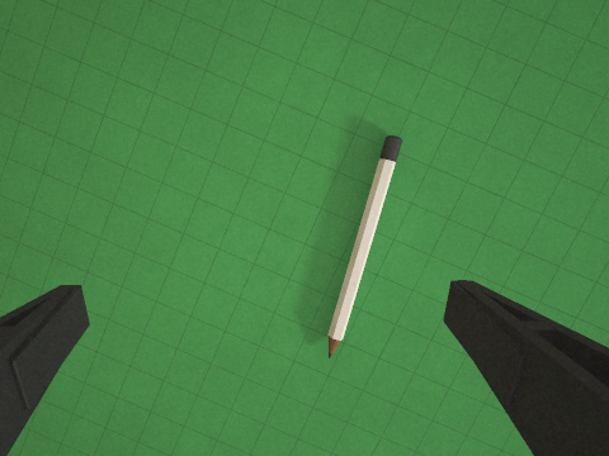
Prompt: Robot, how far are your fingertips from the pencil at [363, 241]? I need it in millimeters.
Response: 86

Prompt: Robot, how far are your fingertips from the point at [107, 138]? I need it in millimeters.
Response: 130

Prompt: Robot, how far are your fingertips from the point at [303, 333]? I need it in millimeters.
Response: 93

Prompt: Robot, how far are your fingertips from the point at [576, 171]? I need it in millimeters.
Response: 172

